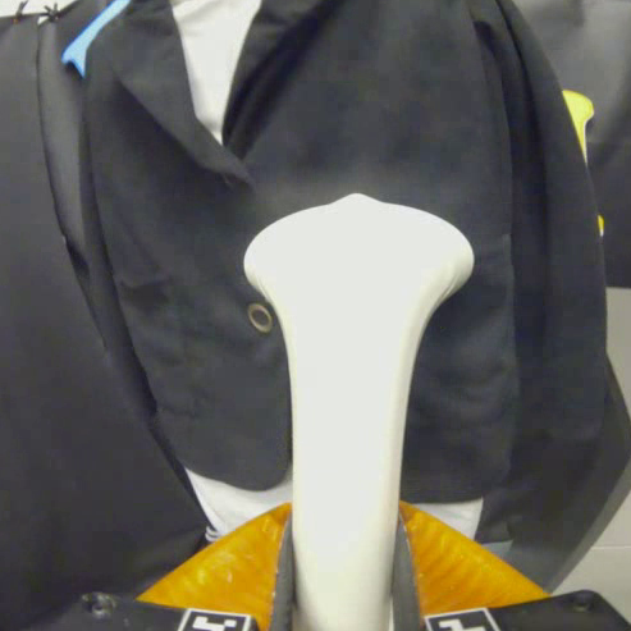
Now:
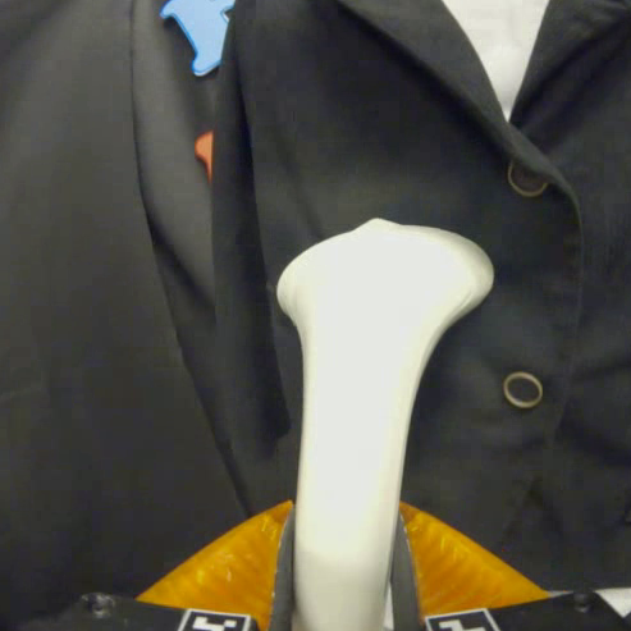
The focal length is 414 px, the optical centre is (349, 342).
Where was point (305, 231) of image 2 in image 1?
[122, 240]
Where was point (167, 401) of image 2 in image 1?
[103, 404]
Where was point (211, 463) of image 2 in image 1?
[153, 459]
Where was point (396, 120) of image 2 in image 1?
[155, 161]
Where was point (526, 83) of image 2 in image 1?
[226, 111]
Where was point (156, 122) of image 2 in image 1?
[66, 160]
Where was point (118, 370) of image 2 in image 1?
[57, 380]
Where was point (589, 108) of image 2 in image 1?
[264, 119]
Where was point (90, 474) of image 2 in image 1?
[46, 475]
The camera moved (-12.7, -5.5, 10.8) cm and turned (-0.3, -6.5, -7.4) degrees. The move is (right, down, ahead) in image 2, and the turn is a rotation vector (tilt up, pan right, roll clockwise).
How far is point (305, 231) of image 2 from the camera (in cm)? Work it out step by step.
Match in image 1: (122, 240)
Lens distortion: too large to triangulate
Estimated depth ≈ 23.7 cm
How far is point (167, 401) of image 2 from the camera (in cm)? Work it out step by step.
Match in image 1: (103, 404)
Lens distortion: too large to triangulate
Estimated depth ≈ 89.7 cm
